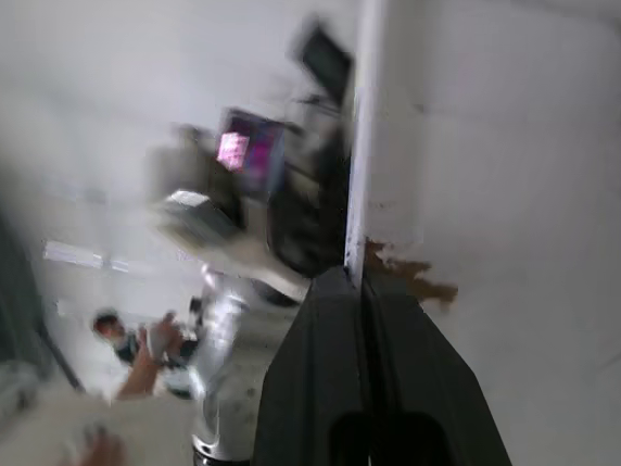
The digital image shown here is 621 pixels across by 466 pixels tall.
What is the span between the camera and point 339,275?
89mm

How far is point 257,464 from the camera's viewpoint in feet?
0.188

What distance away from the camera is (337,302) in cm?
7.7

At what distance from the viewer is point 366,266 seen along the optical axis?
93 mm

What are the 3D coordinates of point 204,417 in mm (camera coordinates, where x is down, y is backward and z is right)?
(120, -277, -69)

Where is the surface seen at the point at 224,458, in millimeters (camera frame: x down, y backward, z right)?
(152, -285, -58)

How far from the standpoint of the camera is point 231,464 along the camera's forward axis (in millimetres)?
301

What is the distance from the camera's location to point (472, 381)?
6.7 centimetres

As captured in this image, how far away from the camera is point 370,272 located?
9.0 cm

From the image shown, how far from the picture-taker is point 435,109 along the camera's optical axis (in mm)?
115

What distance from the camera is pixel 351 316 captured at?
73 mm
